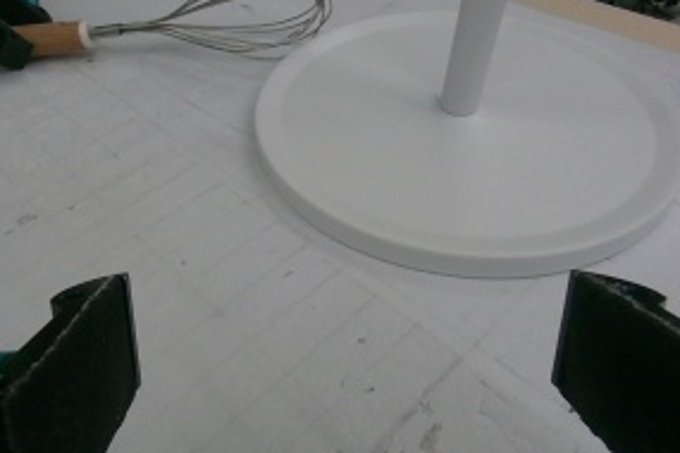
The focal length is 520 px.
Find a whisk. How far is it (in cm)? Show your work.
Position in the image: (258, 36)
Opposite edges: (34, 25), (323, 22)
Size in pixels = √((323 − 34)² + (25 − 22)²) = 289 px
Actual size ≈ 18.6 cm
Distance from the camera = focal length × actual size ÷ size in pixels = 520 × 18.6 ÷ 289 = 33.5 cm
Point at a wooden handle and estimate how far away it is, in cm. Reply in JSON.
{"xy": [58, 39], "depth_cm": 32.0}
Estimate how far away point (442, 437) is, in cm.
16.3
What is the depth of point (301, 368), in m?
0.18
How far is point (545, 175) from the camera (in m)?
0.22
